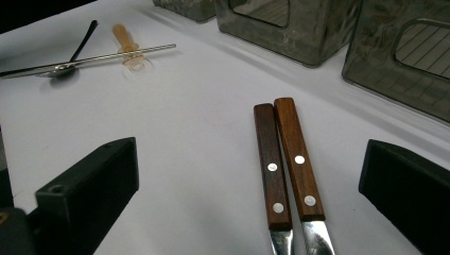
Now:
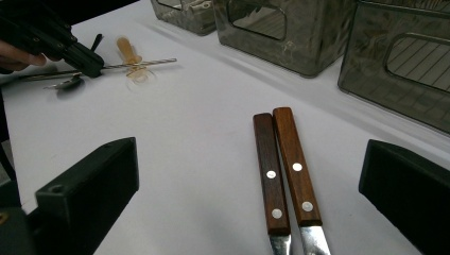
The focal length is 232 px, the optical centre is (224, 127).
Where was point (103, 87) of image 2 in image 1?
[98, 76]
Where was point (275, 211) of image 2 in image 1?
[276, 206]
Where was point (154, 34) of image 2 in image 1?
[151, 21]
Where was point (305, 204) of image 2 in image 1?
[307, 198]
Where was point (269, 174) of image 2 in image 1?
[270, 167]
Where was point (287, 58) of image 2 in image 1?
[289, 47]
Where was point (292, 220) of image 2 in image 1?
[294, 214]
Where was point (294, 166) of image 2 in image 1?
[296, 158]
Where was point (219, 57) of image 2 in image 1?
[218, 46]
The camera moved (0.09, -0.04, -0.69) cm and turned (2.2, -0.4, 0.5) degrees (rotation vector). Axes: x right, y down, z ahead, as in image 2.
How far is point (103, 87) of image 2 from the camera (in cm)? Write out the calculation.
Same point in image 1: (98, 76)
Lens distortion: small
Without the rotation = (98, 76) rotated by (-2.2, 0.4, -0.5) degrees = (101, 87)
Shift in x = 101 − 103 = -2 px, too small to triangulate
Depth by eye ≈ 28.3 cm
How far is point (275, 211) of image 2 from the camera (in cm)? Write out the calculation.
Same point in image 1: (276, 206)
Lens distortion: small
Without the rotation = (276, 206) rotated by (-2.2, 0.4, -0.5) degrees = (279, 216)
Shift in y = 216 − 211 = 5 px, too small to triangulate
Depth by eye ≈ 13.3 cm
